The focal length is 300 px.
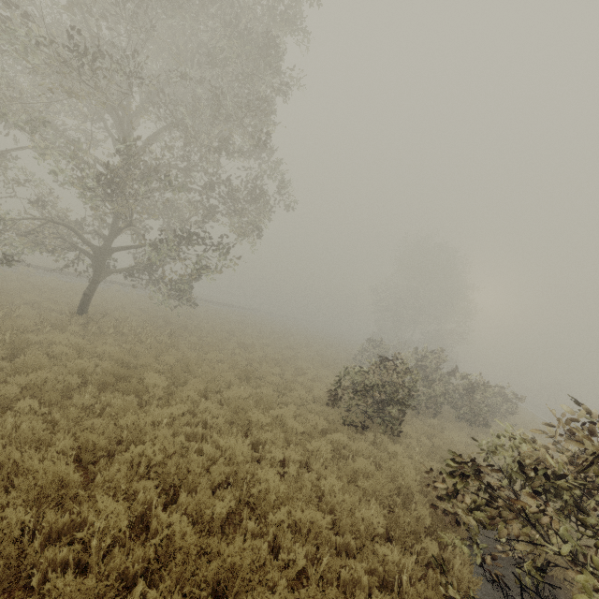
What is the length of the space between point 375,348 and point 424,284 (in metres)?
27.5

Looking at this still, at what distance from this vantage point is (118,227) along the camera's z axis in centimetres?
1409

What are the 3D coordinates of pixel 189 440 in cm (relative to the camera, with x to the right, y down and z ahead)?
(-264, 339, 720)

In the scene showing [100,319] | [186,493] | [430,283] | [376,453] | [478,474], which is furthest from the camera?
[430,283]

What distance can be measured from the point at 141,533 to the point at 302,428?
4622mm

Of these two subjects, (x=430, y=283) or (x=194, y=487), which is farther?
(x=430, y=283)

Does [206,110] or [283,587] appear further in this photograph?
[206,110]

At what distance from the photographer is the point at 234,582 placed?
378 centimetres

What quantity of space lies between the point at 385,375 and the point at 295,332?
2651 cm

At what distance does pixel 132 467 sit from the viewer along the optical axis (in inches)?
215

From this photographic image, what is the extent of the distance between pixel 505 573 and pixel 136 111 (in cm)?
1965

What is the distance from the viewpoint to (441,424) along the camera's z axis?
42.9 ft

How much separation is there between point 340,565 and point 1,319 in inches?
480

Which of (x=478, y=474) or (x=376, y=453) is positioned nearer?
(x=478, y=474)

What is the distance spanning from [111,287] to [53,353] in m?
19.9

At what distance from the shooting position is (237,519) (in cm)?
511

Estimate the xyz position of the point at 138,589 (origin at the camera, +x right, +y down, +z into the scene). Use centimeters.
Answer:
(-182, 326, 338)

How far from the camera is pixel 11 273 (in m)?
20.5

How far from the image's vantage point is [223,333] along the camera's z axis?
20438 millimetres

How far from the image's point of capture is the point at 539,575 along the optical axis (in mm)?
4238

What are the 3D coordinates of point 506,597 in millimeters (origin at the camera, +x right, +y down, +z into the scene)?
(3291, 4732, 4754)

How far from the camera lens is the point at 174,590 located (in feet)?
11.6

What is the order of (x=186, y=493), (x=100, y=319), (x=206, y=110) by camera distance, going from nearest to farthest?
1. (x=186, y=493)
2. (x=206, y=110)
3. (x=100, y=319)
